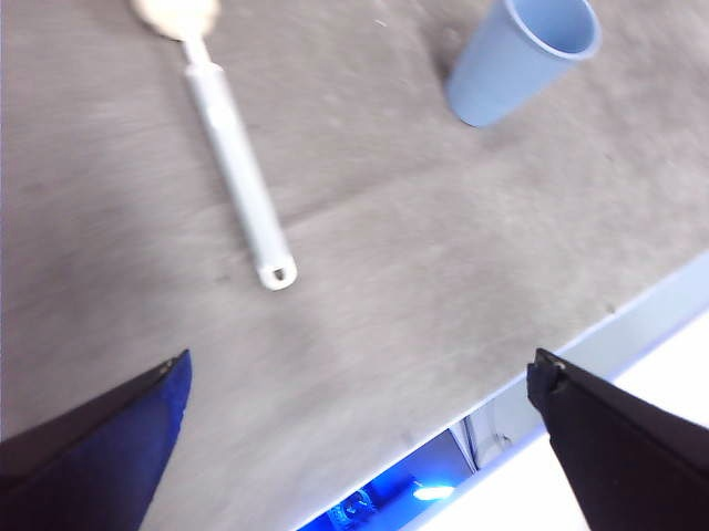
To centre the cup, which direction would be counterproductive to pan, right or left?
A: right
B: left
B
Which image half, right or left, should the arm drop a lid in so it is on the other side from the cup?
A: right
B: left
B
